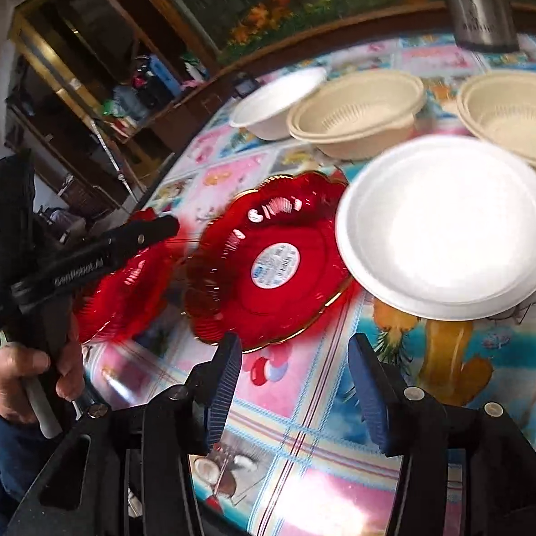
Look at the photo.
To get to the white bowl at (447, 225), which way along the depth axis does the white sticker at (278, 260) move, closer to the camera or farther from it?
Closer
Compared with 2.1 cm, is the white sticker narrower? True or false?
False
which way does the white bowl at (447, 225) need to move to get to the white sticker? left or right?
Left
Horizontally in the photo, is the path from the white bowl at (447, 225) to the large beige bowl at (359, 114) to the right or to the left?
Left
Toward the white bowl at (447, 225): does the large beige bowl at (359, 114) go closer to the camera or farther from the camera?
Closer
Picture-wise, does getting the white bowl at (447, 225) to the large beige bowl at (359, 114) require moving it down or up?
Up
